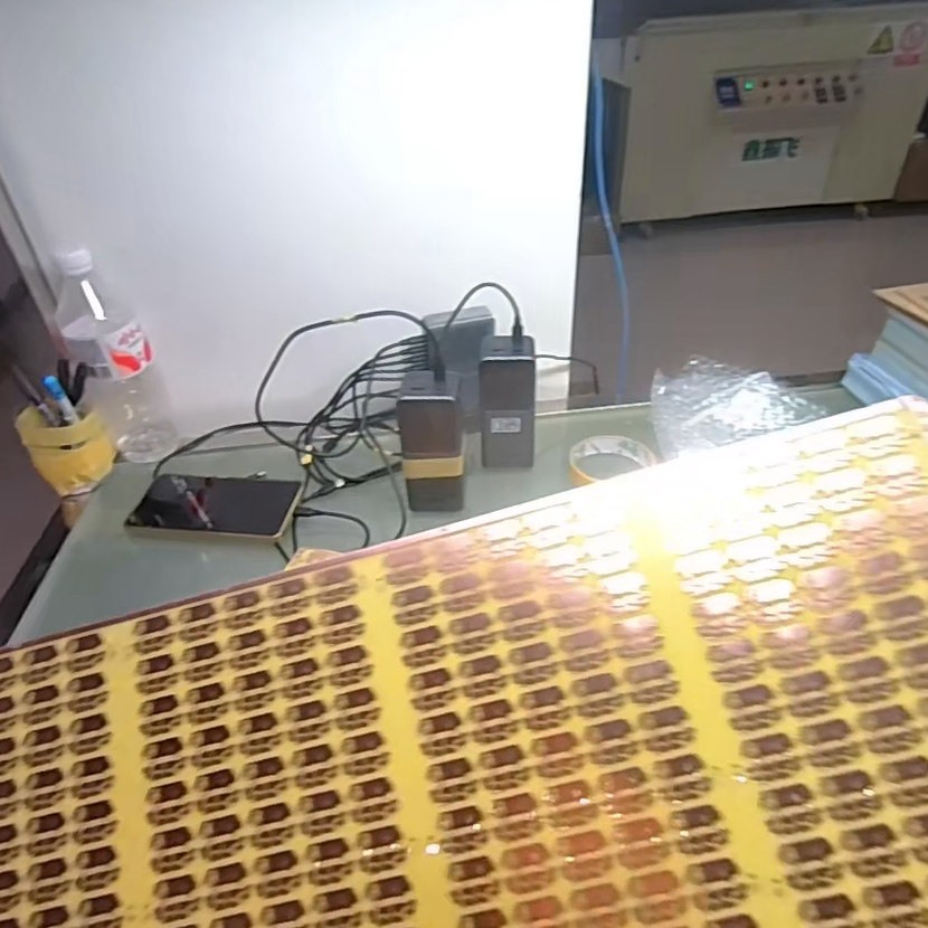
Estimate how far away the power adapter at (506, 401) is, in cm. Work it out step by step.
Endpoints: (506, 335), (506, 469)
Physical size ~ 13.3 cm
Apparent size = 469 - 335 = 134 px
Focal length ~ 630 px
Distance = focal length * physical size / apparent size = 630 * 13.3 / 134 = 62.5 cm
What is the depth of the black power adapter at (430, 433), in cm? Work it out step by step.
Endpoints: (426, 370), (438, 513)
Physical size ~ 13.1 cm
Apparent size = sqrt((438 - 426)**2 + (513 - 370)**2) = 144 px
Distance = focal length * physical size / apparent size = 630 * 13.1 / 144 = 57.3 cm
